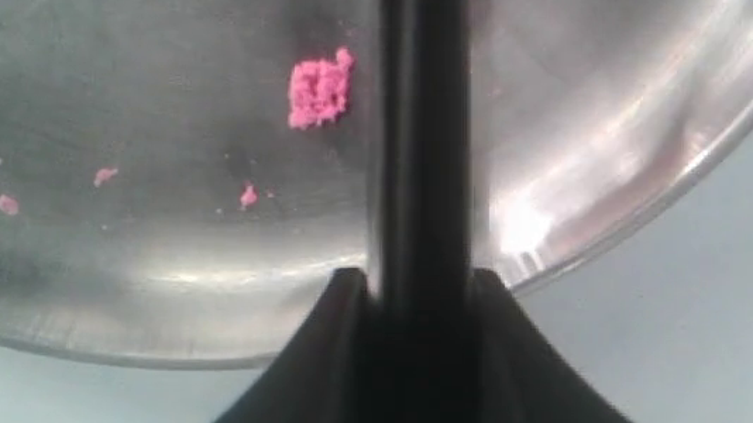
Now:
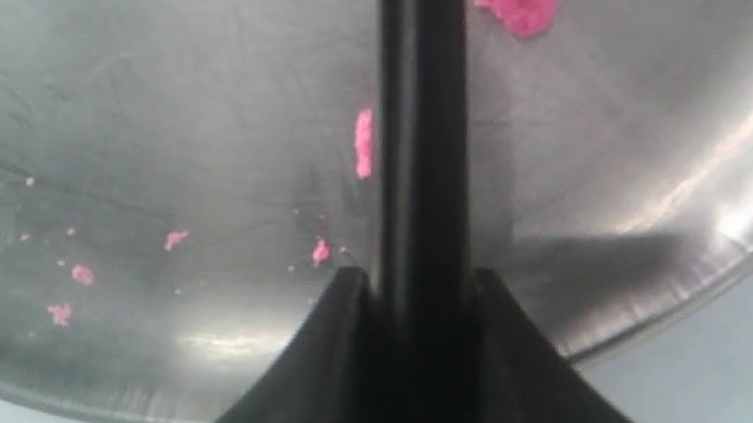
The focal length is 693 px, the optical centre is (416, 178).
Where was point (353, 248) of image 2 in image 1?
[281, 195]
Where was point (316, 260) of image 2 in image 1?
[243, 204]
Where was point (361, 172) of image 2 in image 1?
[293, 122]
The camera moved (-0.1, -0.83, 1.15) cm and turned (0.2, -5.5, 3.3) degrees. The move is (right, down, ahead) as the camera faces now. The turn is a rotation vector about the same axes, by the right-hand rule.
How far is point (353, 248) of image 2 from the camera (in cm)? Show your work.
Match in image 1: (281, 195)
Lens distortion: small
Without the rotation = (281, 195) rotated by (-0.2, 5.5, -3.3) degrees = (350, 203)
Shift in y = 203 - 248 = -45 px
Pixels from centre = 203 - 178 = 25 px
Depth = (focal length * move down - pixels from centre * move ahead) / shift = (693 * (-0.83) - 25 * 1.15) / (-45) = (-575.19 - 28.75) / (-45) = -603.94 / (-45) = 13.4 cm
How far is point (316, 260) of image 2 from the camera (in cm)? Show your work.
Match in image 1: (243, 204)
Lens distortion: small
Without the rotation = (243, 204) rotated by (-0.2, 5.5, -3.3) degrees = (314, 214)
Shift in y = 214 - 260 = -46 px
Pixels from centre = 214 - 178 = 36 px
Depth = (focal length * move down - pixels from centre * move ahead) / shift = (693 * (-0.83) - 36 * 1.15) / (-46) = (-575.19 - 41.4) / (-46) = -616.59 / (-46) = 13.4 cm
